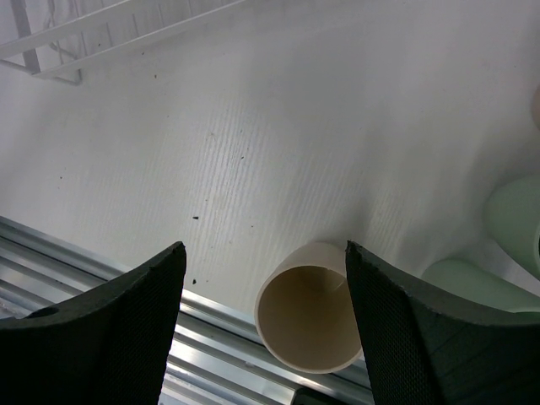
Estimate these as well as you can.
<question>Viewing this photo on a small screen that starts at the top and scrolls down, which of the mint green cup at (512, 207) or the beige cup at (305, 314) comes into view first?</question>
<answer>the mint green cup</answer>
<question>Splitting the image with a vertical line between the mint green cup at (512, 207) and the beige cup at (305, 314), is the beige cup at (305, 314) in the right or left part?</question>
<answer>left</answer>
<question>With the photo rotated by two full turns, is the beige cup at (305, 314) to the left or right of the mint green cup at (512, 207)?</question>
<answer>left</answer>
